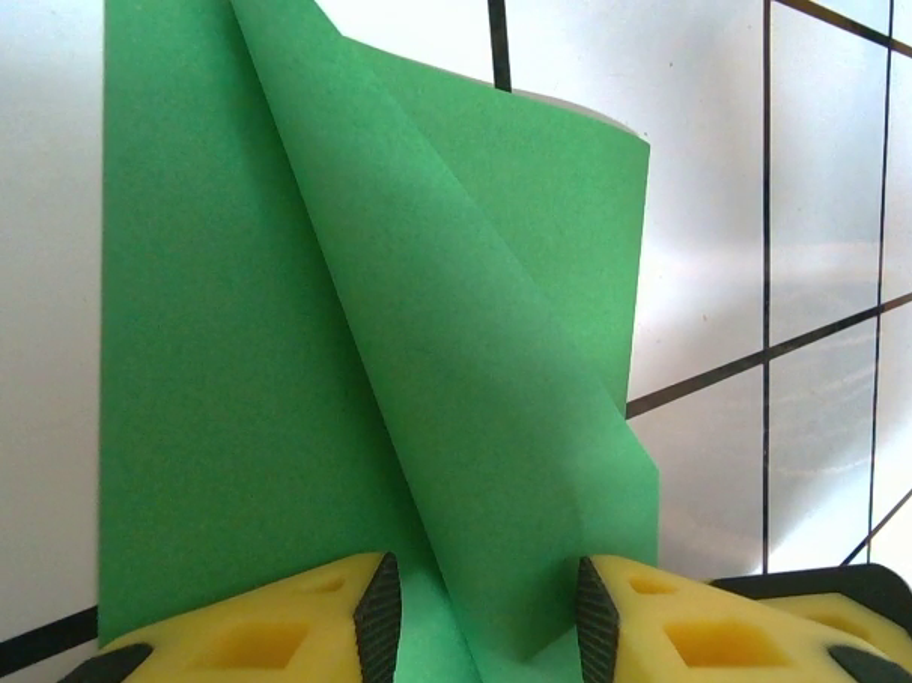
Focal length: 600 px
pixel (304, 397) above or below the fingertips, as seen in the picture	Above.
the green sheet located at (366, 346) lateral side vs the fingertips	Left.
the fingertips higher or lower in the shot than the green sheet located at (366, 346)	Lower.
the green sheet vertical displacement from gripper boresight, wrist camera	3.9 centimetres up.
